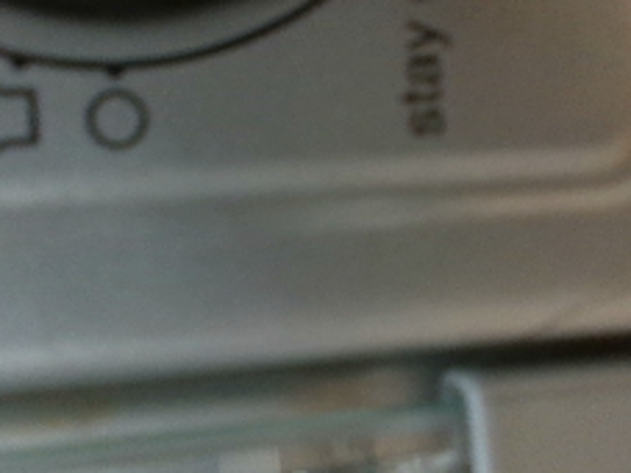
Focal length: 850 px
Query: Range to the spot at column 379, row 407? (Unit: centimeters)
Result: 5.4 centimeters.
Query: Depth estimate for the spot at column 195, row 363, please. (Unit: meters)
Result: Looks like 0.050 meters.
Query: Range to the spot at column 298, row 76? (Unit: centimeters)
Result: About 4.9 centimeters.
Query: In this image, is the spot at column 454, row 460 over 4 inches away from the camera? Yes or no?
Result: No.
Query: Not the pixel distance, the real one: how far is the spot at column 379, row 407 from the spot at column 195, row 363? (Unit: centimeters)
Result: approx 1.2 centimeters
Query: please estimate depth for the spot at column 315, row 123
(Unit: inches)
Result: Roughly 1.9 inches from the viewpoint.
